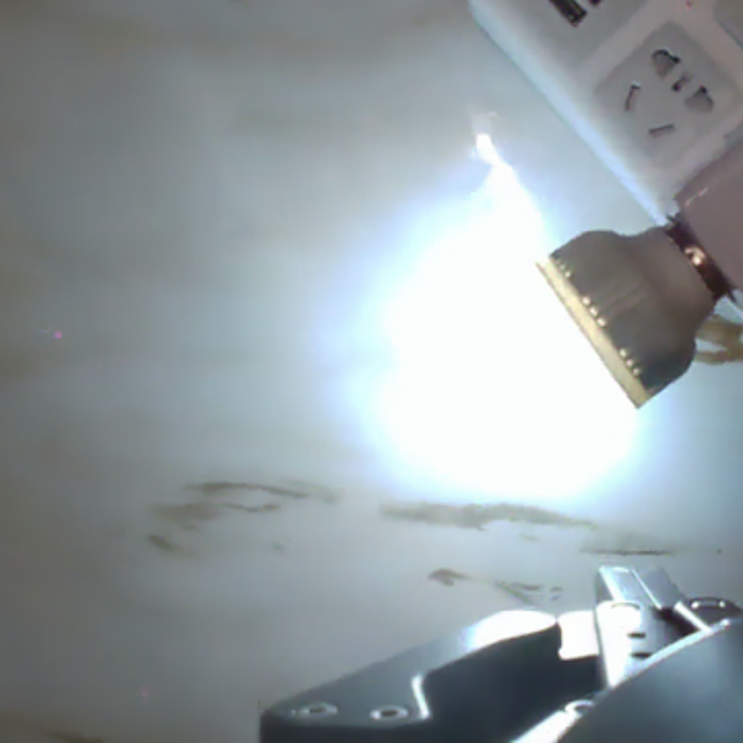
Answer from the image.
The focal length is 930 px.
### Which half, top or bottom, does the socket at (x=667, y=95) occupy after the frame is given a three-quarter turn anticlockwise?
Bottom

### Moving sideways at a steady speed, the socket would exit the picture quickest by heading which way, right or left?
Right

